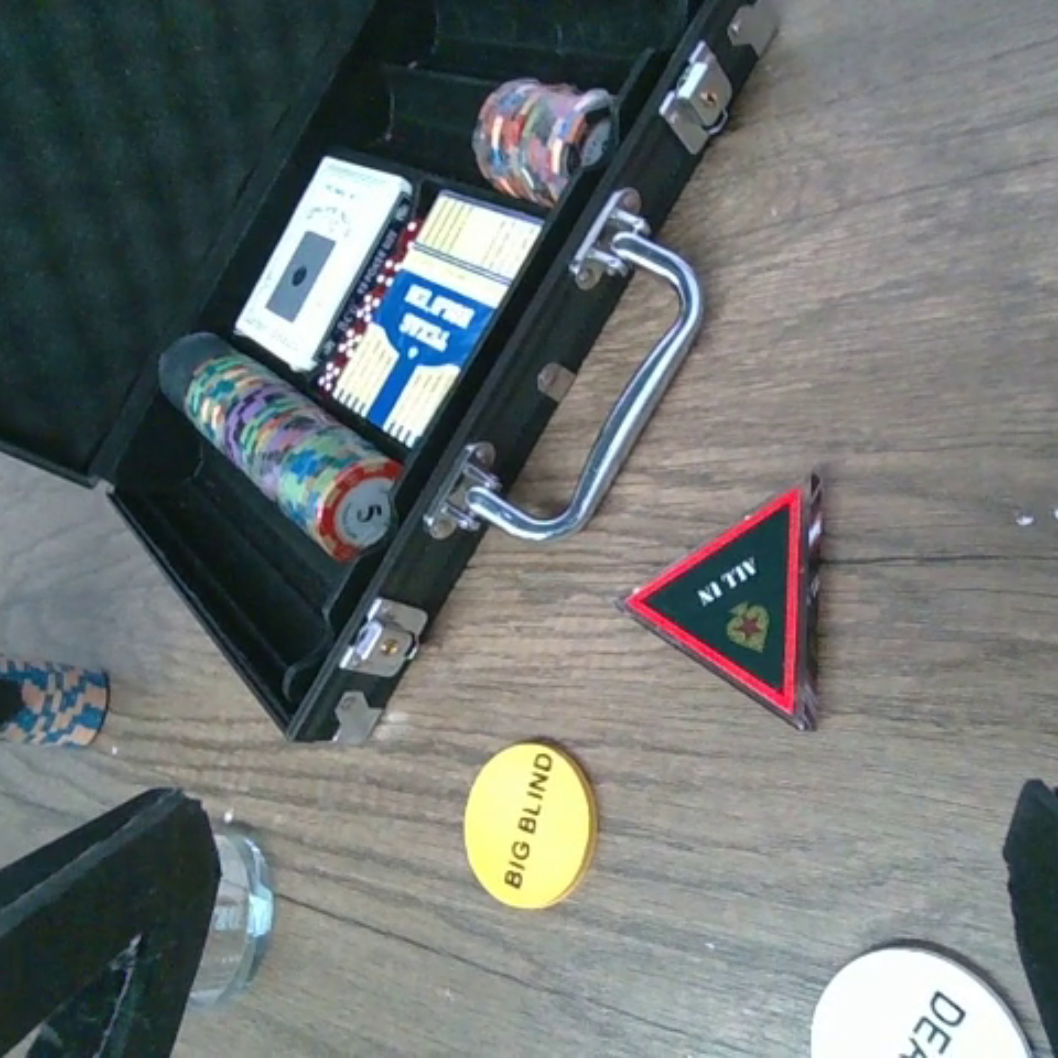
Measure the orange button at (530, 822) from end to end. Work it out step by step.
Actual size ≈ 4.8 cm
Edges: (530, 741), (530, 909)
Size in the image = 909 - 741 = 168 px
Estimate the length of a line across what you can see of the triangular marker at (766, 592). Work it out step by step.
Actual size ≈ 5.1 cm
Edges: (714, 669), (819, 514)
Size in the image = sqrt((819 - 714)^2 + (669 - 514)^2) = 187 px
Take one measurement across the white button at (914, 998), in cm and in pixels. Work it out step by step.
Actual size ≈ 4.0 cm
Edges: (821, 998), (1003, 998)
Size in the image = 1003 - 821 = 182 px
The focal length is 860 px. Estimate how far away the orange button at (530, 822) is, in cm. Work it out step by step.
Depth = focal length * actual size / size in the image = 860 * 4.8 / 168 = 24.6 cm
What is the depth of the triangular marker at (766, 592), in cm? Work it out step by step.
Depth = focal length * actual size / size in the image = 860 * 5.1 / 187 = 23.5 cm
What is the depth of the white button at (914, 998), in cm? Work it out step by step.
Depth = focal length * actual size / size in the image = 860 * 4.0 / 182 = 18.9 cm
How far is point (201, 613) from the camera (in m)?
0.336
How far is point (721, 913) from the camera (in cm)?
22.1
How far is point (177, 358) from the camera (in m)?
0.383
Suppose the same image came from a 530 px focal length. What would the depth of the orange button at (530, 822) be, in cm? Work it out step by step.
Depth = focal length * actual size / size in the image = 530 * 4.8 / 168 = 15.1 cm
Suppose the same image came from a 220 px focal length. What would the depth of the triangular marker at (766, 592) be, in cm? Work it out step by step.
Depth = focal length * actual size / size in the image = 220 * 5.1 / 187 = 6.0 cm
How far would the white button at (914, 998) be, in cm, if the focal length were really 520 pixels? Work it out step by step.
Depth = focal length * actual size / size in the image = 520 * 4.0 / 182 = 11.4 cm
